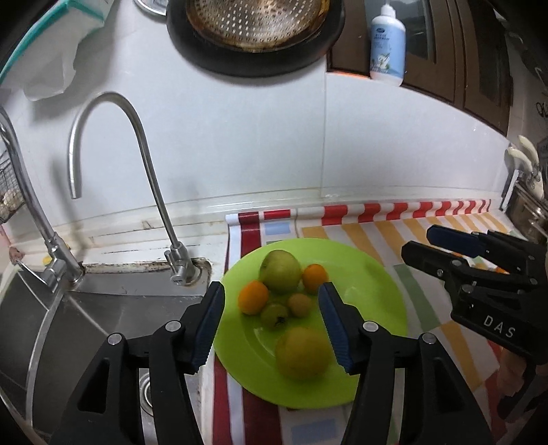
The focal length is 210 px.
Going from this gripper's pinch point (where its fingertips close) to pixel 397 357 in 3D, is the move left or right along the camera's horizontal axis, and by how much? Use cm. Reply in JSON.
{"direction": "right", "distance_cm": 4.9}

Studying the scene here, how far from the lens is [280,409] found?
0.141 metres

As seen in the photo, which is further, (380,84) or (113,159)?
(113,159)

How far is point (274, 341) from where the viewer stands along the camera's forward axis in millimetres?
195

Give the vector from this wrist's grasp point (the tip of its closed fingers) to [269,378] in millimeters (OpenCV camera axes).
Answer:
(-2, 96, 26)

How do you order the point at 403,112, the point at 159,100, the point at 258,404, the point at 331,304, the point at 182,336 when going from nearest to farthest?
the point at 182,336, the point at 331,304, the point at 258,404, the point at 159,100, the point at 403,112

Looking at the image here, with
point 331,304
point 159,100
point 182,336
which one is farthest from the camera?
point 159,100

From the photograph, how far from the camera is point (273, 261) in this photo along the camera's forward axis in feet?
0.750

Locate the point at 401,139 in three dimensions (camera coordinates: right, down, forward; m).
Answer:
(0.224, -0.160, 0.287)

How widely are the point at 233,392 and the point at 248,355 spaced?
0.043 metres

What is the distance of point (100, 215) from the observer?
1.028ft

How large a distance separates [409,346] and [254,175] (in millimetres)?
294

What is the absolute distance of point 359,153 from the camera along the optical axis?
302mm

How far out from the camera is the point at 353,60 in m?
0.254

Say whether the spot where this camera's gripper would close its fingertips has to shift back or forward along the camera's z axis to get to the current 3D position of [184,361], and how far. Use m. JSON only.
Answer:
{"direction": "back", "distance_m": 0.069}

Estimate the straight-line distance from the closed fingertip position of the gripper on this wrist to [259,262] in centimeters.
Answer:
14.0

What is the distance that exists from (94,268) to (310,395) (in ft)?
1.374

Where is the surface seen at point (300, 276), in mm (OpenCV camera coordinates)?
(33, 50, 236)

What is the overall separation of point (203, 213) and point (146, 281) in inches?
5.79

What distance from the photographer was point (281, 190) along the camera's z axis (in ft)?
1.093

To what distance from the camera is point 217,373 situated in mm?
170

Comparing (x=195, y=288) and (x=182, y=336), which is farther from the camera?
(x=195, y=288)

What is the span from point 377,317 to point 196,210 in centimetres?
30.5

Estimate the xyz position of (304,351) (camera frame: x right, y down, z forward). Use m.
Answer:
(0.026, 0.094, 0.147)

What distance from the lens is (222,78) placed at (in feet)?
0.710

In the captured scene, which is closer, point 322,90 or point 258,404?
point 258,404

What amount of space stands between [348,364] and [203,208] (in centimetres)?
31.5
